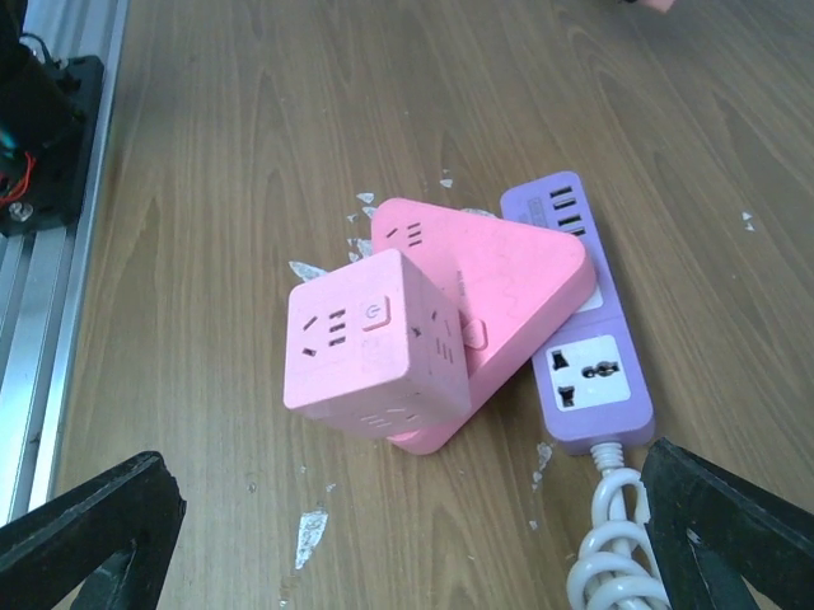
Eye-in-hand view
If a hook dragged the purple power strip horizontally until it reached the nearer side edge of the picture, would it move left or right? right
From the camera's view, which way should the gripper move to get away from the purple power strip: left or right? left
